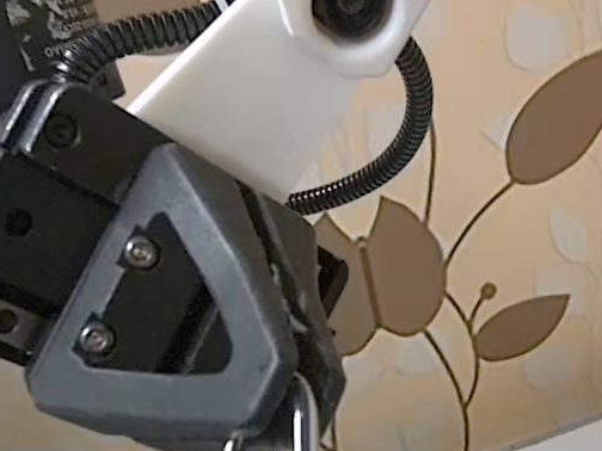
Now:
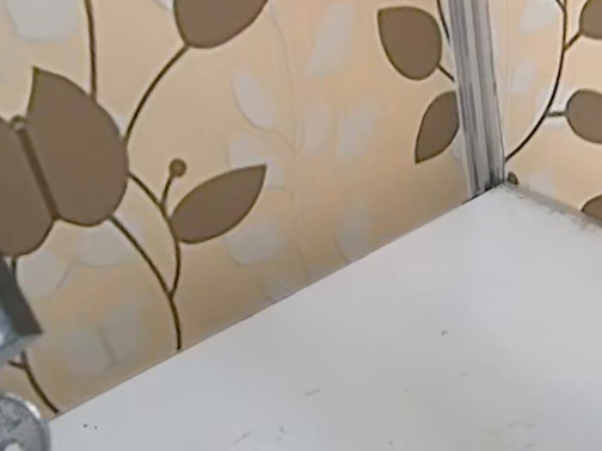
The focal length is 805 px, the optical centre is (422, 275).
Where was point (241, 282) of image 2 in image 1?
[531, 403]
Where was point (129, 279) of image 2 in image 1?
[432, 387]
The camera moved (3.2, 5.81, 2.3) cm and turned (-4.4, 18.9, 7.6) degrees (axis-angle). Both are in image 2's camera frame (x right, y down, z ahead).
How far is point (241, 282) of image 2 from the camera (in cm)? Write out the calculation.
In image 1: (531, 403)
Lens distortion: small, but non-square pixels can throw off triangulation
Estimated depth ≈ 85.2 cm
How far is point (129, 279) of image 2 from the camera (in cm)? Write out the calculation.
In image 1: (432, 387)
Lens distortion: small, but non-square pixels can throw off triangulation
Estimated depth ≈ 77.7 cm
